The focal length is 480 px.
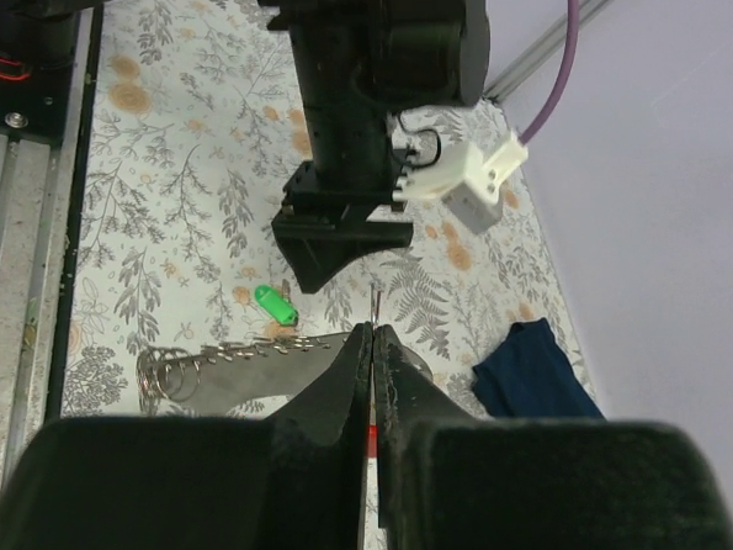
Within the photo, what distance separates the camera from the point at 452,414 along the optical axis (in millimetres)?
78

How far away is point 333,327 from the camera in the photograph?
0.52m

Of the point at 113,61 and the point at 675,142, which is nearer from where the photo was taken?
the point at 113,61

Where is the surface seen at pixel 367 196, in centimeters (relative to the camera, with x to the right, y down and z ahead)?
(0.1, -5.3, 32.8)

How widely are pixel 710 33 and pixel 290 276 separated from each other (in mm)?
695

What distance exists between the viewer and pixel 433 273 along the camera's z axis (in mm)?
645

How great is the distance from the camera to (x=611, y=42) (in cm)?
80.2

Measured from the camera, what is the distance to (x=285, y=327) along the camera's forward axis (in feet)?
1.59

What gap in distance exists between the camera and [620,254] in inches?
29.72

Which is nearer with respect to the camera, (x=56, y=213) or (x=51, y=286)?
(x=51, y=286)

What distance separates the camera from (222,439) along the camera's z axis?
0.111 feet

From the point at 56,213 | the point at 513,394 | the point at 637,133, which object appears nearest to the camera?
the point at 56,213

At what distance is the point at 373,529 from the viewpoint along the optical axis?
0.08m

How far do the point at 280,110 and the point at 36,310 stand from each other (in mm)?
364

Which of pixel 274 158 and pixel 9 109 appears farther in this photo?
pixel 274 158

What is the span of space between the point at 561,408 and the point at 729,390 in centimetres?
22.0

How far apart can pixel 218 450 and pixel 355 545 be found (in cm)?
4.8

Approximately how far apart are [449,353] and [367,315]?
0.12 meters

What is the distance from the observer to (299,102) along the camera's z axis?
0.63m

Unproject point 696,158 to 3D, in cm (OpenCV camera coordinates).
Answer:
(47.5, -16.7, 67.4)

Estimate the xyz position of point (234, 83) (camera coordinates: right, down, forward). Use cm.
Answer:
(-15.9, -23.2, 58.4)

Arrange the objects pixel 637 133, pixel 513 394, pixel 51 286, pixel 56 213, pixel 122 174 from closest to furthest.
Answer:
pixel 51 286 → pixel 56 213 → pixel 122 174 → pixel 513 394 → pixel 637 133

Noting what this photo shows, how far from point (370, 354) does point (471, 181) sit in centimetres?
22.3
